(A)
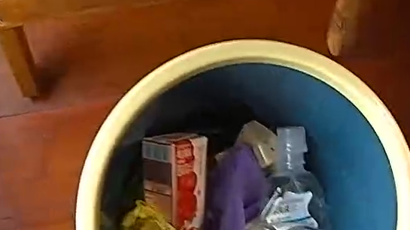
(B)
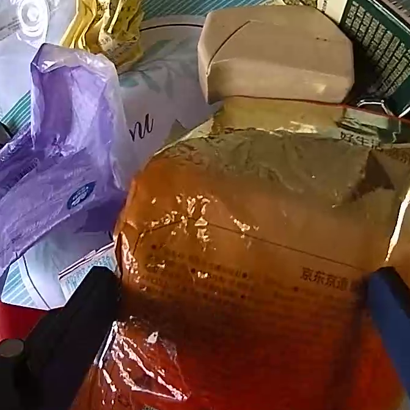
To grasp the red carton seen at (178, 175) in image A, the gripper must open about 5.8 centimeters.
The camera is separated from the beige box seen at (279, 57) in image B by 13.6 centimeters.
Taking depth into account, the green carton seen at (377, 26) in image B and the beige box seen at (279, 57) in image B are 3.9 centimeters apart.
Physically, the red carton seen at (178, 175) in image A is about 8.7 centimeters in length.
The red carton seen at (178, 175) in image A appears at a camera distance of 41.3 centimeters.
